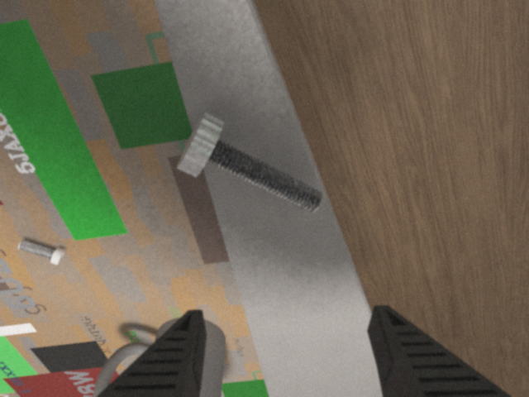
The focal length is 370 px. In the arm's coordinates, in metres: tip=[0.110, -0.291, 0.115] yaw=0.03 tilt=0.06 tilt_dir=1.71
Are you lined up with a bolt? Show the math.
Bolt: pixel (242, 165)
Going straight down, the gripper lands at: (274, 157)
Gap right in the image ≈ -0.020 m
Gap up in the image ≈ 0.008 m (as if seen from straight overhead; perspective puts the point's pixel below the landing spot)
Image right, in the arm's axes = (cos(yaw), sin(yaw)) = (cos(0.03), sin(0.03)) = (1.000, 0.030)
Image up, in the arm's axes = (-sin(yaw), cos(yaw)) = (-0.030, 1.000)
Move = gap right · image right + gap up · image up = -0.020 · (1.000, 0.030) + 0.008 · (-0.030, 1.000) = (-0.020, 0.007) m
Goal = tip + move = (0.110, -0.291) + (-0.020, 0.007) = (0.090, -0.284) m
Distance to move = √((-0.020)² + 0.007²) = 0.021 m
Lined up (within 0.02 m)? 0.021 ≥ 0.02, so no
